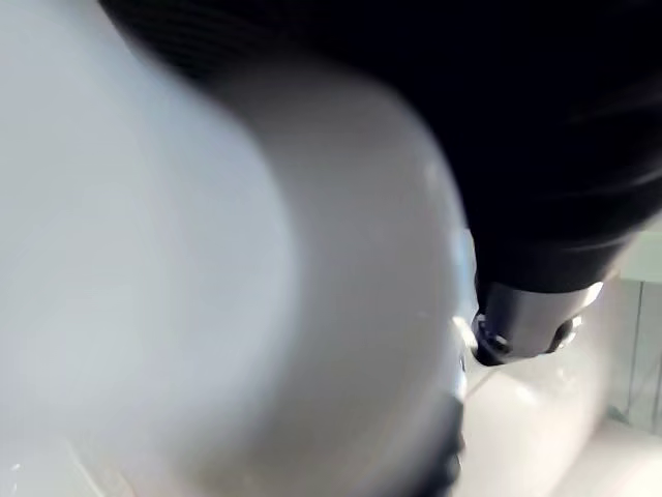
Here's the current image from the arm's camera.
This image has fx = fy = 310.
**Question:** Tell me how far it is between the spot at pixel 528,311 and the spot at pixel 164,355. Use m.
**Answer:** 0.206 m or so.

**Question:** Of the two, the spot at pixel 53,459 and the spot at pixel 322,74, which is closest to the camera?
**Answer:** Going with the spot at pixel 53,459.

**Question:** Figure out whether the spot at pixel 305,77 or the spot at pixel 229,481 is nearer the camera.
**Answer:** The spot at pixel 229,481 is nearer.

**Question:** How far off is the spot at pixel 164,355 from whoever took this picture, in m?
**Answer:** Roughly 0.133 m from the viewpoint.

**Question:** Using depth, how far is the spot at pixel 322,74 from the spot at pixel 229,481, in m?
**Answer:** About 0.198 m, straight-line.

